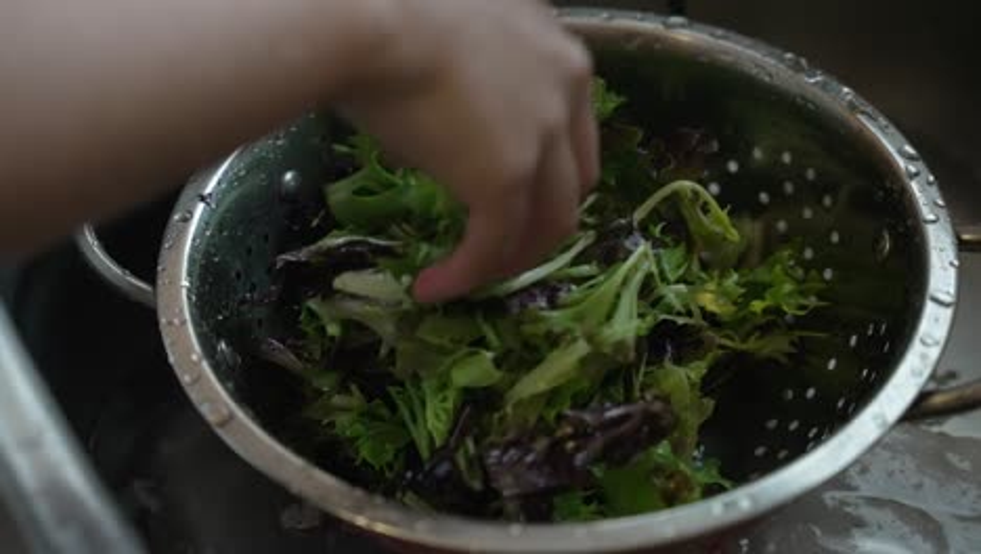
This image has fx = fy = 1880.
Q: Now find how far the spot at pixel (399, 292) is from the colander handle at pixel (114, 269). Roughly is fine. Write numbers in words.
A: four inches
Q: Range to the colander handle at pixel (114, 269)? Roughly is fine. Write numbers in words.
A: twenty-five inches
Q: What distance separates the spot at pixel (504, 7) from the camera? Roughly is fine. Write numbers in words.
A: twenty inches
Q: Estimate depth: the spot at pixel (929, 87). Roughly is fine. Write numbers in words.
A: thirty-two inches
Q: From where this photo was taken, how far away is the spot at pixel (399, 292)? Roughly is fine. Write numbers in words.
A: twenty-four inches
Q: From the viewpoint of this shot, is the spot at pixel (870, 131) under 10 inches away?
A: no
